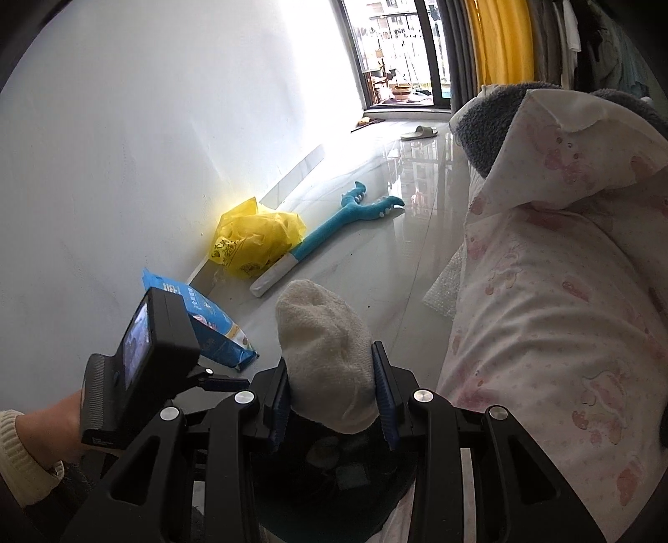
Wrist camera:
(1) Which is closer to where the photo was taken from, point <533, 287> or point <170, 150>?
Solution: Point <533, 287>
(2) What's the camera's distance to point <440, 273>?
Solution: Around 0.709 m
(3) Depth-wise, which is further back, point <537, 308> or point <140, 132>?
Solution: Point <140, 132>
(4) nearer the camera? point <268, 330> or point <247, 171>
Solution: Point <268, 330>
